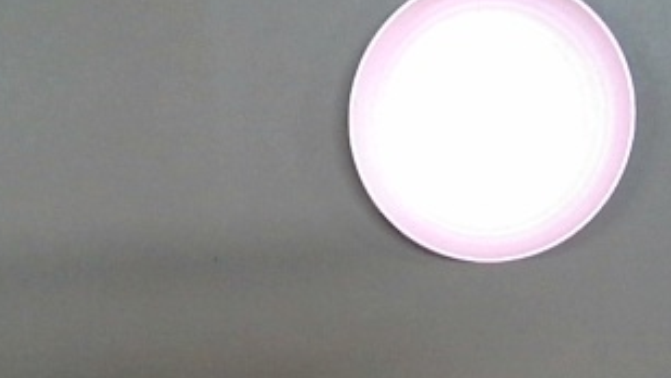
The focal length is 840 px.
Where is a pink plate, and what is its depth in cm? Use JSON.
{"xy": [489, 111], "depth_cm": 59.1}
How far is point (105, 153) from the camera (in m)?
0.617
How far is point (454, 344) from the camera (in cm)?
63.6
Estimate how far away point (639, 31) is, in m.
0.584
